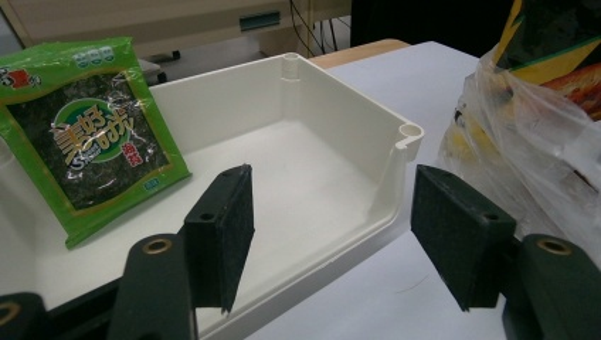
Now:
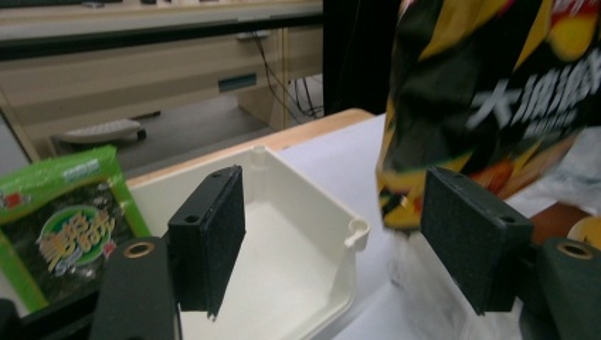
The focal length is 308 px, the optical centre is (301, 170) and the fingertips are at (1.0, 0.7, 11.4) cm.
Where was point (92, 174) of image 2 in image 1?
[107, 63]
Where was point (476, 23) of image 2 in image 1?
out of view
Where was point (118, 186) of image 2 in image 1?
[136, 80]
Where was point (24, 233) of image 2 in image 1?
[36, 118]
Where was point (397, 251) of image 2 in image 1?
[449, 167]
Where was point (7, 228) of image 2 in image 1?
[16, 110]
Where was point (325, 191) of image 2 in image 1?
[370, 98]
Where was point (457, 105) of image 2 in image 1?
out of view
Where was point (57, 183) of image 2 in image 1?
[68, 66]
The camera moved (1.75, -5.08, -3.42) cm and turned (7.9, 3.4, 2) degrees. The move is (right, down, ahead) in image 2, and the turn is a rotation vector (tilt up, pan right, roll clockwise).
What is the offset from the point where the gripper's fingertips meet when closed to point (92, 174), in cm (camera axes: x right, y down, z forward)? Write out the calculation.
In image 1: (107, 63)
Lens distortion: small
Without the rotation = (107, 63) rotated by (-7.9, -3.4, -2) degrees = (85, 112)
Shift in y = 112 - 174 = -62 px
Pixels from centre = 112 - 170 = -58 px
Depth = (focal length × move down - pixels from centre × move ahead) / shift = (308 × (-5.08) - (-58) × (-3.42)) / (-62) = (-1564.64 - 198.36) / (-62) = -1763 / (-62) = 28.4 cm
Right of the camera = (x - centre x) × depth / focal length = (92 - 301) × 28.4 / 308 = -19.3 cm
Down from the camera = (y - centre y) × depth / focal length = (174 - 170) × 28.4 / 308 = 0.4 cm
From the fingertips = (right, down, depth) - fingertips = (-19.3, 0.4, 28.4) - (1.0, 0.7, 11.4) = (-20.3, -0.3, 17.0) cm
Would closing now pinch that exact spot? no
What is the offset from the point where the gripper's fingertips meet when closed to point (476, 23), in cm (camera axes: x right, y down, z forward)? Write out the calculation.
In image 1: out of view, so can't triangulate
Depth by eye ≈ 13.4 cm
Right of the camera = (x - centre x) × depth / focal length = (476 - 301) × 13.4 / 308 = 7.6 cm
Down from the camera = (y - centre y) × depth / focal length = (23 - 170) × 13.4 / 308 = -6.4 cm
From the fingertips = (right, down, depth) - fingertips = (7.6, -6.4, 13.4) - (1.0, 0.7, 11.4) = (6.6, -7.1, 2.0) cm
Would closing now pinch that exact spot? no
